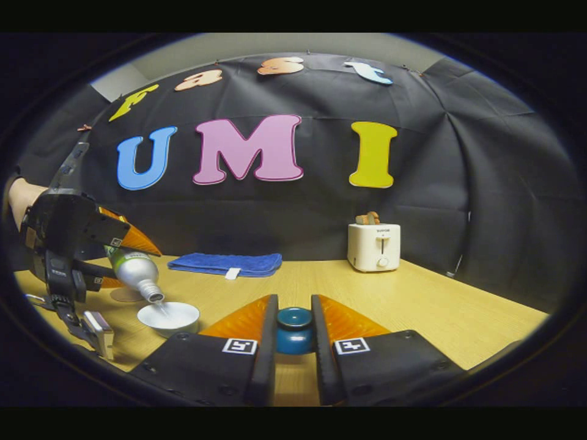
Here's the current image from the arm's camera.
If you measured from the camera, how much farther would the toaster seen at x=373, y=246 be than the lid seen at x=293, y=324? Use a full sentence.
With the lid seen at x=293, y=324 set to zero depth, the toaster seen at x=373, y=246 sits at 0.379 meters.
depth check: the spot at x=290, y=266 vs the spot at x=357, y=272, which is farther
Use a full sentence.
In this photo, of the spot at x=290, y=266 and the spot at x=357, y=272, the more distant one is the spot at x=290, y=266.
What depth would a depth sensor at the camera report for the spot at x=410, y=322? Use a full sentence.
From the viewpoint of this photo, the spot at x=410, y=322 is 0.215 meters away.
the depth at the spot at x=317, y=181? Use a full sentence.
The spot at x=317, y=181 has a depth from the camera of 0.630 meters.
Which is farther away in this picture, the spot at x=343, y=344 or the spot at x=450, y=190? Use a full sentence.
In this photo, of the spot at x=343, y=344 and the spot at x=450, y=190, the more distant one is the spot at x=450, y=190.
